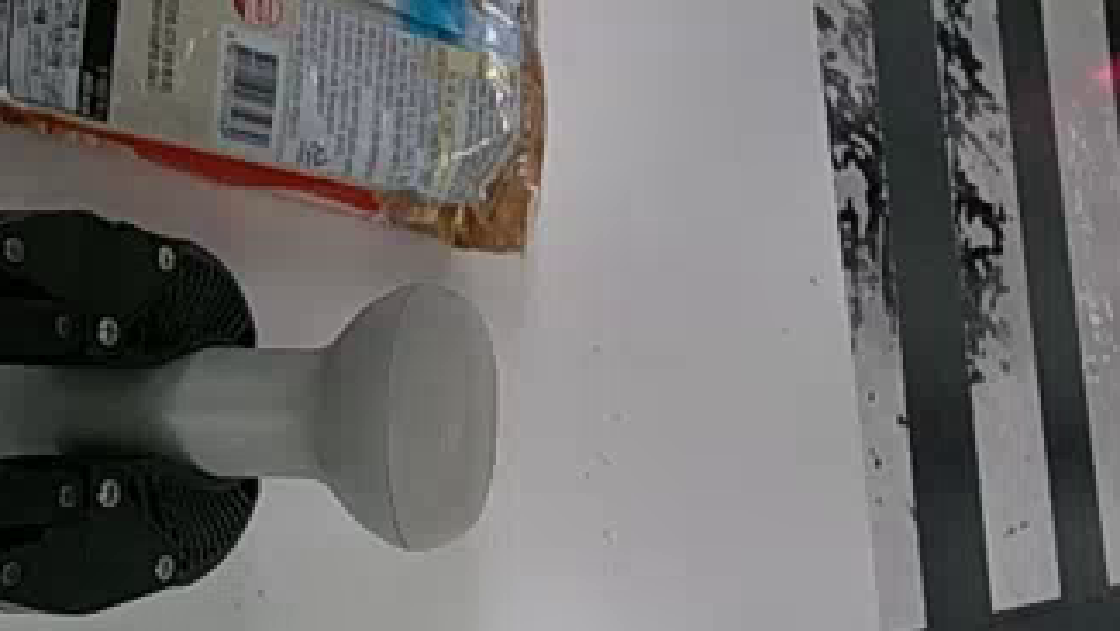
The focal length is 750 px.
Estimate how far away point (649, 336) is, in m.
0.388
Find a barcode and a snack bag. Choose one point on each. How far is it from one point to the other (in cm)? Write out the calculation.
Barcode: at (253, 67), depth ≈ 24.2 cm
Snack bag: at (360, 101), depth ≈ 26.0 cm
Difference across the image ≈ 3.2 cm
Depth difference = 26.0 - 24.2 = 1.8 cm
Total distance = √(difference across the image² + depth difference²) = √(3.2² + 1.8²) = 3.7 cm
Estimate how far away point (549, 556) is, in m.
0.340
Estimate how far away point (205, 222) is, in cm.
27.5
